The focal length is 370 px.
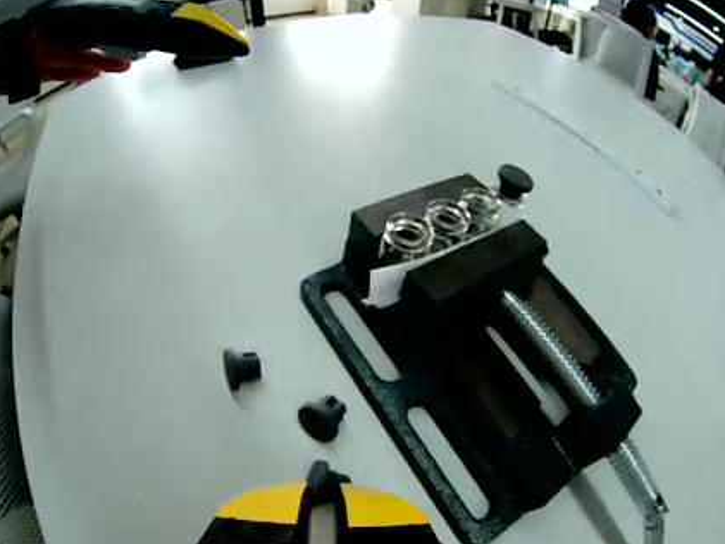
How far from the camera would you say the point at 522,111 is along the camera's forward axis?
389 millimetres

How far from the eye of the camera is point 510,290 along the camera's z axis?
161 millimetres

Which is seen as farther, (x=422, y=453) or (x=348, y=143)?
(x=348, y=143)

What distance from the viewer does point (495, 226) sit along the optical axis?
168 mm

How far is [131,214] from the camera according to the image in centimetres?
21.9

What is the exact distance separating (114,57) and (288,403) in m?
0.24

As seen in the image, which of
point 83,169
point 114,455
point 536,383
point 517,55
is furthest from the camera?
point 517,55

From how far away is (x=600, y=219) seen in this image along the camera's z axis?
0.868 ft

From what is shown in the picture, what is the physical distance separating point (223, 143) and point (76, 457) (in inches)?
10.09

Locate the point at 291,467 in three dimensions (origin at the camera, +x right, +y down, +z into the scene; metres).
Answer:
(-0.027, 0.078, 0.130)

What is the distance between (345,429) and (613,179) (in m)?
0.37

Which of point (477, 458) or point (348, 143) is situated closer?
point (477, 458)

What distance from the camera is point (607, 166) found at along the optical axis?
0.34 meters

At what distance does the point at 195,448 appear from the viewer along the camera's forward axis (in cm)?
12.9

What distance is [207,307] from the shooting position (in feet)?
0.58

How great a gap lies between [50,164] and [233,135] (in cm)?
21.4

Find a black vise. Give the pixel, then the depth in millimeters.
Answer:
(503, 329), 167 millimeters

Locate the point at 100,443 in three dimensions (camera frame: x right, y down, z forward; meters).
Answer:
(-0.118, 0.076, 0.122)

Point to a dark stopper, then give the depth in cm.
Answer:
[514,181], 15.9 cm
